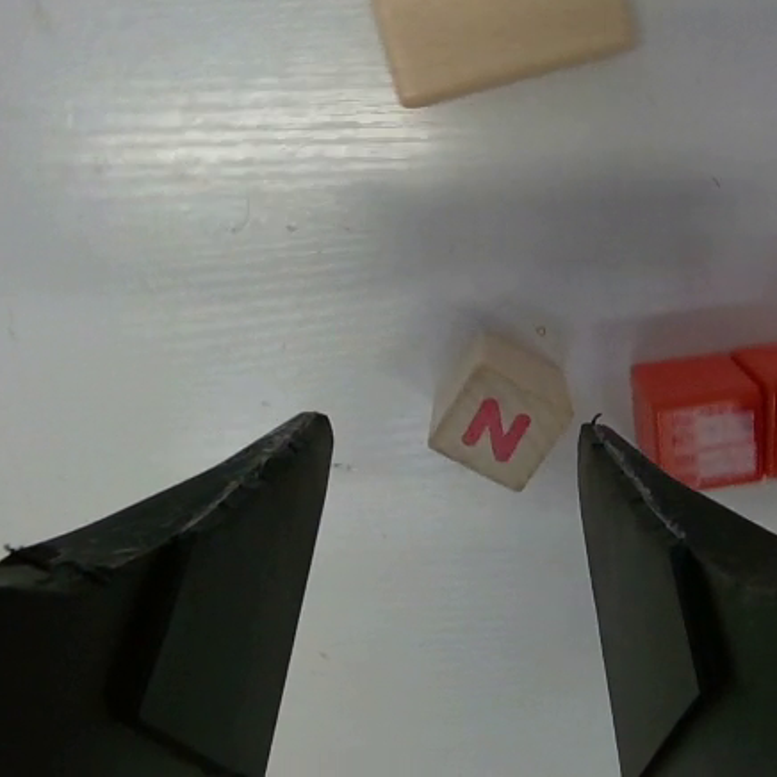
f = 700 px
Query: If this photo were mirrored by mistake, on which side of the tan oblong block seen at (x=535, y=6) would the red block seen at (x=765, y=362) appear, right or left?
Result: Left
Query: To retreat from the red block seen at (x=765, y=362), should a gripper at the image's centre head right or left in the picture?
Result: Left
